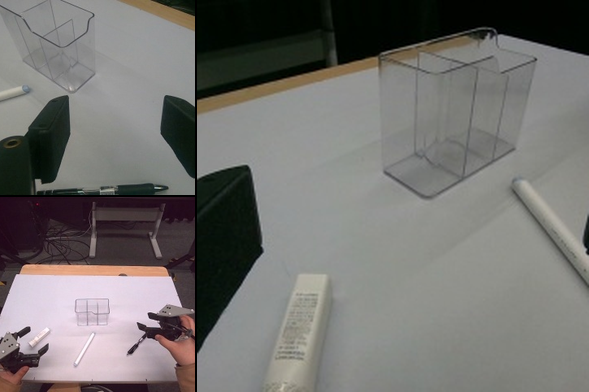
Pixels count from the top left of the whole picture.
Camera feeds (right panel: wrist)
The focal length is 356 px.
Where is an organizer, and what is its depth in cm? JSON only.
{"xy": [455, 112], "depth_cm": 25.3}
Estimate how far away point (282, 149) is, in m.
0.35
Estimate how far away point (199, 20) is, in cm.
172.6
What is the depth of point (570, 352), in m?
0.18
